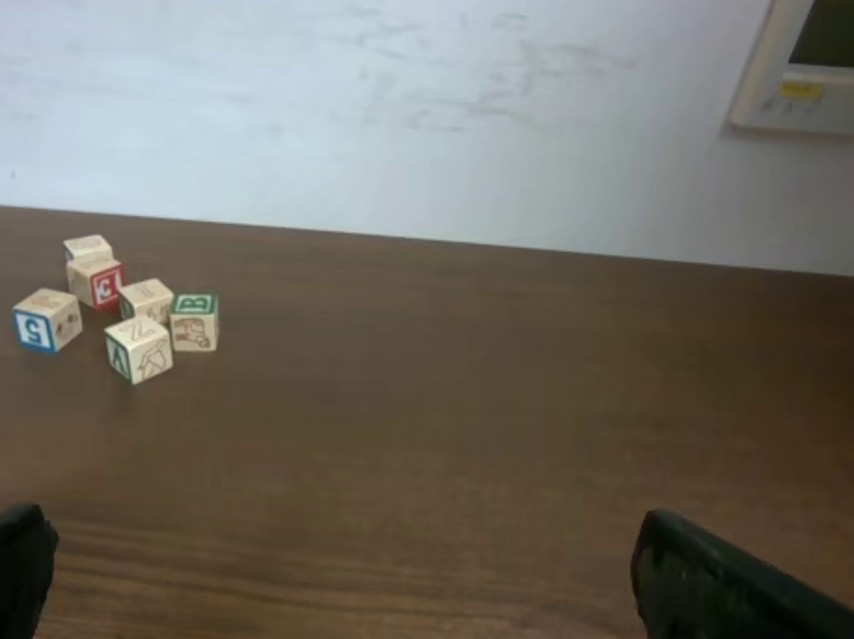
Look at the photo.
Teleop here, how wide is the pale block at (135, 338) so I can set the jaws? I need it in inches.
1.7 in
